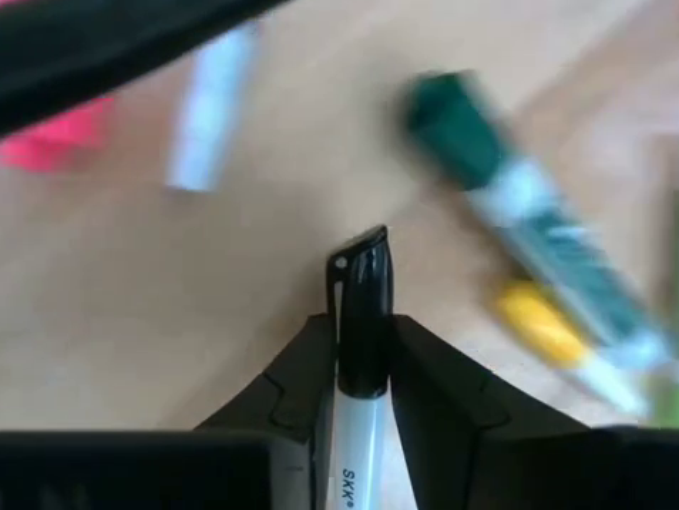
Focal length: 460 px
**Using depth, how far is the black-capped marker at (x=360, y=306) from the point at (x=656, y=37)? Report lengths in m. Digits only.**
0.136

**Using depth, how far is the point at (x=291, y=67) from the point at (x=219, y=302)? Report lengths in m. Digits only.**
0.054

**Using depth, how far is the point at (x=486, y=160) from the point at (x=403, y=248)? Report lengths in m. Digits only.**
0.030

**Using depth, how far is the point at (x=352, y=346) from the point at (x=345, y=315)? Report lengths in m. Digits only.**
0.007

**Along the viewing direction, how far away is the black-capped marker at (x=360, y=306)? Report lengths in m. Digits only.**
0.096

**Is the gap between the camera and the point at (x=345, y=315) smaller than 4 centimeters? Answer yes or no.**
no

